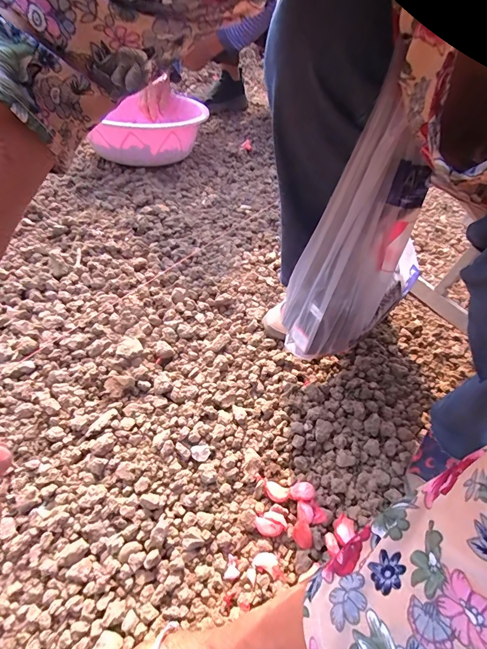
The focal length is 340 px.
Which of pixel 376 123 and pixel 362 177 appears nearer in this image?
pixel 376 123

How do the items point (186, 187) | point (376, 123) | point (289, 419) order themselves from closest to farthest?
point (376, 123), point (289, 419), point (186, 187)

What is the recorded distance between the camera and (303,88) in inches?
10.14

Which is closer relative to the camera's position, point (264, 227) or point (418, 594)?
point (418, 594)

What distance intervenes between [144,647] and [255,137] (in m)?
1.231

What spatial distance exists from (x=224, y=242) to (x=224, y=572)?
1.916 feet

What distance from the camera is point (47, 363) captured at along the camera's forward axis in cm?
50.8

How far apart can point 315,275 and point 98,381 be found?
336mm

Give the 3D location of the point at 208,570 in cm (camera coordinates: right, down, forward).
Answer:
(-3.6, 25.7, 35.6)

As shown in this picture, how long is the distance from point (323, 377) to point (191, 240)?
0.412 meters

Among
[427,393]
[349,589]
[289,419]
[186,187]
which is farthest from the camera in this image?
[186,187]

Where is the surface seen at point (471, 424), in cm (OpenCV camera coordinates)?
(19.7, 8.6, 29.4)

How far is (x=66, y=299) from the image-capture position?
0.590 m

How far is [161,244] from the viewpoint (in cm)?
72.7

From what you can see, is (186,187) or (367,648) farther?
(186,187)

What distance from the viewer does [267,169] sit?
100.1 centimetres

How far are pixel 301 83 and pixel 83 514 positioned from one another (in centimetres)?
46.6

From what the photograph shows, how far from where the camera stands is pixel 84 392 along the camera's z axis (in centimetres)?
47.0

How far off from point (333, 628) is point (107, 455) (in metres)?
0.312

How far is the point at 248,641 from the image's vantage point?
22.9 cm

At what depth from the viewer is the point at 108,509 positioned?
0.374 metres

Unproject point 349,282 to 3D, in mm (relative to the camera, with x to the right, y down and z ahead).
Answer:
(115, -46, 371)

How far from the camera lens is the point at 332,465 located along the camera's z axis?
43.6cm
